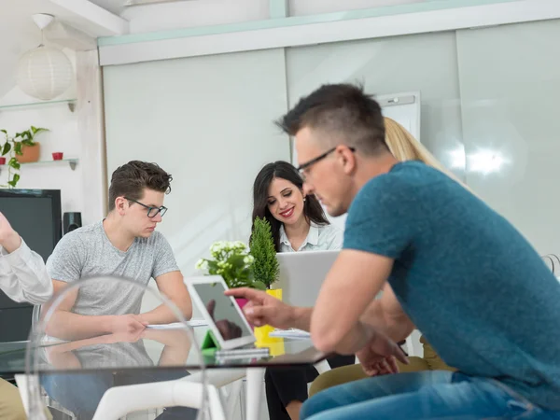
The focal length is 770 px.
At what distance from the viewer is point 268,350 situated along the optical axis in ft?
5.29

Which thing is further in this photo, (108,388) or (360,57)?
(360,57)

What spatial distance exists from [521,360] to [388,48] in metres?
3.96

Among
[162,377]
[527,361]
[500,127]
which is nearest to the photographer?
[527,361]

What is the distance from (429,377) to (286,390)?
1282 mm

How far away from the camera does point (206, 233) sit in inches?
212

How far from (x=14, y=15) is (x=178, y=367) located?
4.00 metres

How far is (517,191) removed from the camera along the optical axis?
195 inches

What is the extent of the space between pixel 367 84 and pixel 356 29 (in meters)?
0.37

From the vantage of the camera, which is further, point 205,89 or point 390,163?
point 205,89

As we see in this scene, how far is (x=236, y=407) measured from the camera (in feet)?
10.0

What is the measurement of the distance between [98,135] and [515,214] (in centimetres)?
293

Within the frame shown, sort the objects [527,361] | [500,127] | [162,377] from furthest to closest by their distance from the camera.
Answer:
1. [500,127]
2. [162,377]
3. [527,361]

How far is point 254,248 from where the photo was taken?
2.20m

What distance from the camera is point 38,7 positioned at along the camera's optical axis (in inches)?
187

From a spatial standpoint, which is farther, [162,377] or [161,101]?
[161,101]

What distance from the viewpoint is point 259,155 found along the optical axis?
5.34m

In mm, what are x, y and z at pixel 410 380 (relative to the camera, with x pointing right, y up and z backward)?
(285, -373, -1693)

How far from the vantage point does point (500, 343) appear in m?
1.45

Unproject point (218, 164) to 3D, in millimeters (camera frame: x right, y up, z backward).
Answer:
(-428, 317, -5410)

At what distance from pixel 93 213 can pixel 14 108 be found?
40.9 inches

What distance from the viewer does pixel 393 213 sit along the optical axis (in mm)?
1435

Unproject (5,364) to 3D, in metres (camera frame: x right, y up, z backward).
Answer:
(-0.65, -0.36, -1.82)
